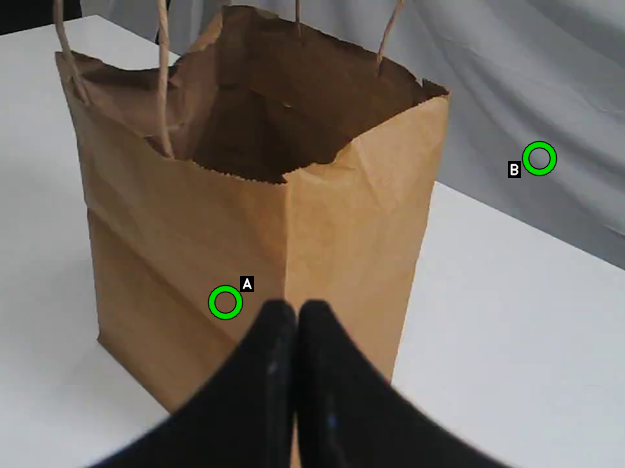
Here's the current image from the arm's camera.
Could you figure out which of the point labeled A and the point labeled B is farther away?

point labeled B

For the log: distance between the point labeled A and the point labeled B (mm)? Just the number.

1158

